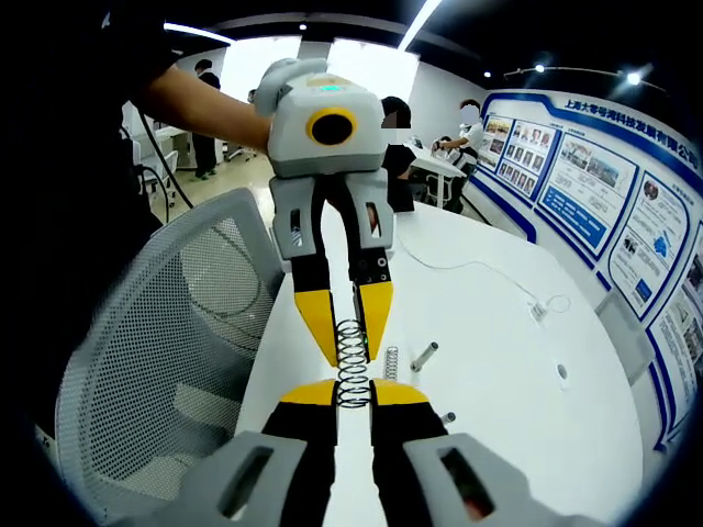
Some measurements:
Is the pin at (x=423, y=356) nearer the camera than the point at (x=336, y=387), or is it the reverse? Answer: The point at (x=336, y=387)
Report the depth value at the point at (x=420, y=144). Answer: Approximately 293.2 cm
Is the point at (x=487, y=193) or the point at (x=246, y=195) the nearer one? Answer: The point at (x=246, y=195)
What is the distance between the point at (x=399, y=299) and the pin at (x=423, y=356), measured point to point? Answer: Approximately 13.9 cm
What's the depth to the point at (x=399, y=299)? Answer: Approximately 40.0 cm
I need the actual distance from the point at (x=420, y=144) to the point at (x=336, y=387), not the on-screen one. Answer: Approximately 354.9 cm
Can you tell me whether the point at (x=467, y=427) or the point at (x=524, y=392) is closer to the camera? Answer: The point at (x=467, y=427)
